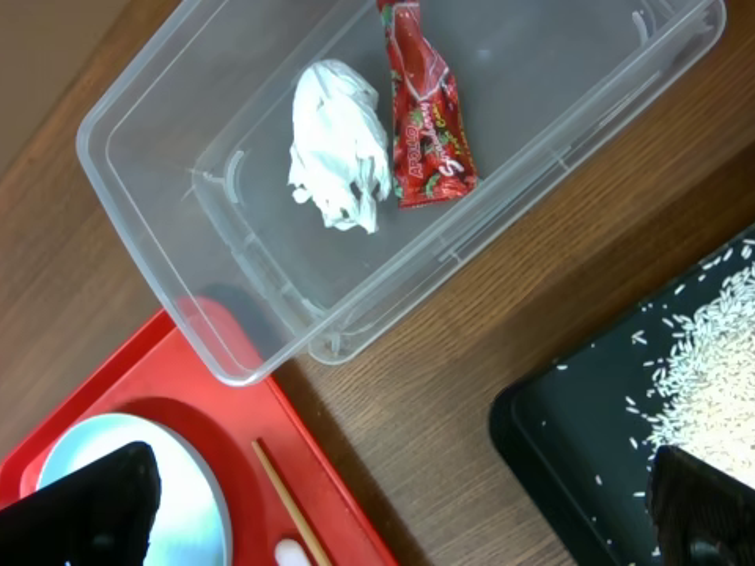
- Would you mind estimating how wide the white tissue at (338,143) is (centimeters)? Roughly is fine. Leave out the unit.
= 6
